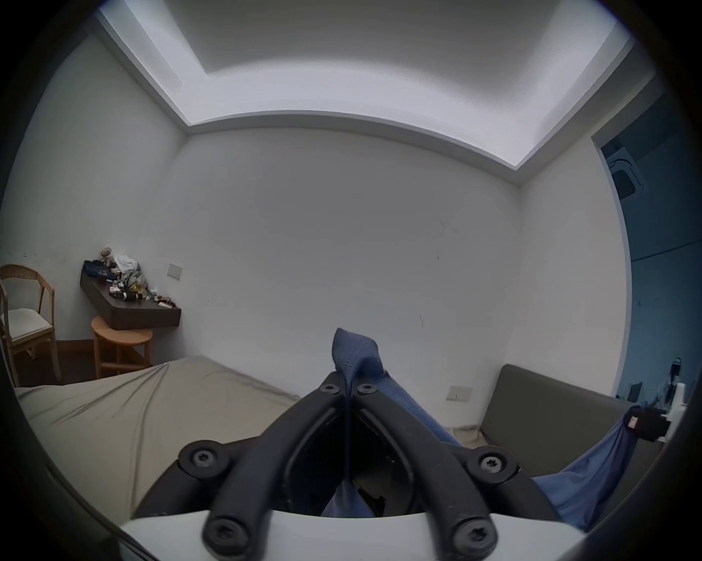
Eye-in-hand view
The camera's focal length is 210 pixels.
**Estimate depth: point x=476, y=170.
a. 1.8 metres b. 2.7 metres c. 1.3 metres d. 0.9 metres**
c

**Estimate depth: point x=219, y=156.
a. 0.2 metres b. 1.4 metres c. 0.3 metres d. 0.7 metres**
b

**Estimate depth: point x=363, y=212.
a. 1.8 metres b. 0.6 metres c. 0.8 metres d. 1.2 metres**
d

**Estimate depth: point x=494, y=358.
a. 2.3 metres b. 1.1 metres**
b

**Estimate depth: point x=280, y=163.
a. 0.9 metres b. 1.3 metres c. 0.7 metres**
b

